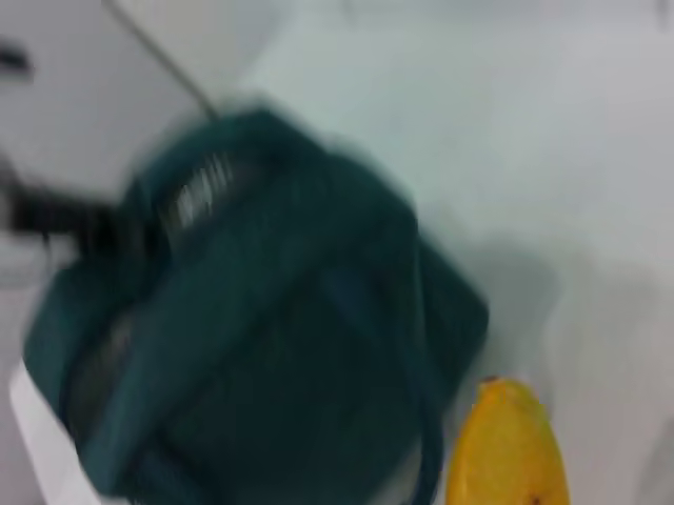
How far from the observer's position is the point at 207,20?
3.751ft

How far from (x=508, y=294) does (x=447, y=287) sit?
6.9 cm

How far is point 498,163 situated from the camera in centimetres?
49.4

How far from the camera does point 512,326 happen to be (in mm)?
409

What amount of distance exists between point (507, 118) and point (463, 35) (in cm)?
13.2

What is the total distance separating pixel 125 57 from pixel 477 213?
0.989m

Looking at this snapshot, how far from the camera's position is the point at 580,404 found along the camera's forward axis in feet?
1.190

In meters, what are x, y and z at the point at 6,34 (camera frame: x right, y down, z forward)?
(-0.600, -0.393, 1.144)

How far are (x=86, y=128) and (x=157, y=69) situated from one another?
0.183 meters

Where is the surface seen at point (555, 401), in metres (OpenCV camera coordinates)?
(0.122, 0.085, 0.371)

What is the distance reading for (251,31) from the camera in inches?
43.33

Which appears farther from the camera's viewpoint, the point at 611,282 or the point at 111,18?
the point at 111,18

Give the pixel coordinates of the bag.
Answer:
(264,337)

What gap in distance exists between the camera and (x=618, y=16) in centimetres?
49.2

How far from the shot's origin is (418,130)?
0.573m

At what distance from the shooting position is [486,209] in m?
0.476
